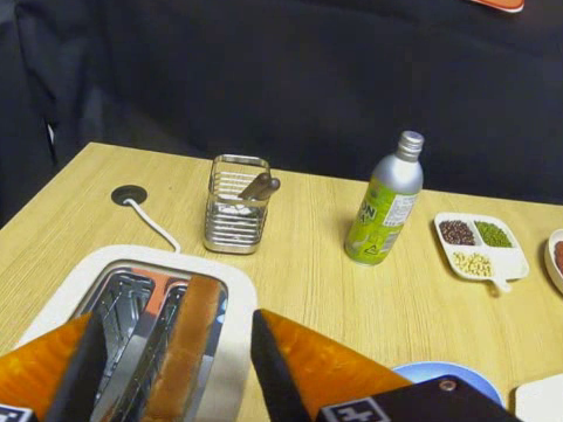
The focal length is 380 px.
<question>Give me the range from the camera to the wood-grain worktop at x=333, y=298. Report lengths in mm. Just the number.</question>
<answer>447</answer>
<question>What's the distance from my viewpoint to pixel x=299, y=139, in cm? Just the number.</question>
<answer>74.7</answer>
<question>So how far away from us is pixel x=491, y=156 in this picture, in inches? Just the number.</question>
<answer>28.2</answer>
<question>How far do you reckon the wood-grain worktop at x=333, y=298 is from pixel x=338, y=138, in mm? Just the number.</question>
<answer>401</answer>
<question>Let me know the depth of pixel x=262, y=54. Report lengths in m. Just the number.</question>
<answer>0.642</answer>
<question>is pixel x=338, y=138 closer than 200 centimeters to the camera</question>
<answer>yes</answer>
